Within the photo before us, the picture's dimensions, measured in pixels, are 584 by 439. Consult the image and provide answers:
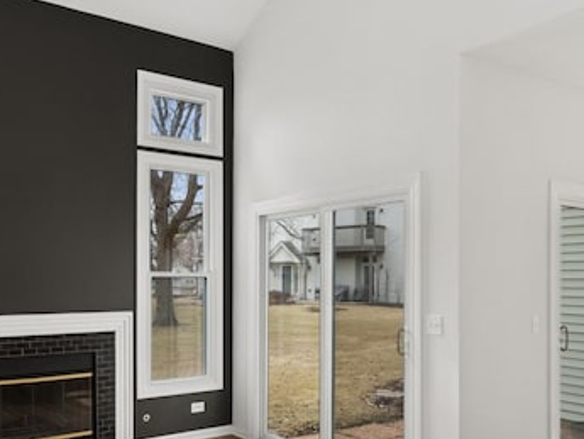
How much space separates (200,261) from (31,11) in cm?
243

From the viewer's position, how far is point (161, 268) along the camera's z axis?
5.25 metres

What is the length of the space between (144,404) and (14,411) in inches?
41.6

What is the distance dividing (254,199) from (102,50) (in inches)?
69.3

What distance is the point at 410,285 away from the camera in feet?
13.1

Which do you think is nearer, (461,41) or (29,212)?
(461,41)

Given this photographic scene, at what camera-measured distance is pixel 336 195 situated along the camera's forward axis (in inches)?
180

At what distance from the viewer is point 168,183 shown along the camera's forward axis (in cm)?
536

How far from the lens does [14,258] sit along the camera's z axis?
4.43 m

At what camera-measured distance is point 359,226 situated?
4.49 metres

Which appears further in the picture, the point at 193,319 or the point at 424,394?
the point at 193,319

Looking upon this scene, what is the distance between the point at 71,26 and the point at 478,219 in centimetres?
342

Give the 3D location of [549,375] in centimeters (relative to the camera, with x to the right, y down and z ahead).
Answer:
(171, 105, 421)

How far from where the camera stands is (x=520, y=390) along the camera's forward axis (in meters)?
4.02

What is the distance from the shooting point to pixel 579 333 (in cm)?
460

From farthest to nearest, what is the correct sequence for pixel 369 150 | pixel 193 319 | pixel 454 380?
pixel 193 319 > pixel 369 150 > pixel 454 380

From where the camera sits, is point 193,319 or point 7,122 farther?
point 193,319

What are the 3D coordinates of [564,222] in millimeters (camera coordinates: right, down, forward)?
(1913, 35, 4521)

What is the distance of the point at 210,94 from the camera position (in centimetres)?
566

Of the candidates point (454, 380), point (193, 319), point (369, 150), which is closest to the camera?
point (454, 380)

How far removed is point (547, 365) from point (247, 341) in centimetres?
241

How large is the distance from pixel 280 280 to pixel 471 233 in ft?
6.23

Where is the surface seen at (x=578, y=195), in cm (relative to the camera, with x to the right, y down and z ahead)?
(199, -15, 450)
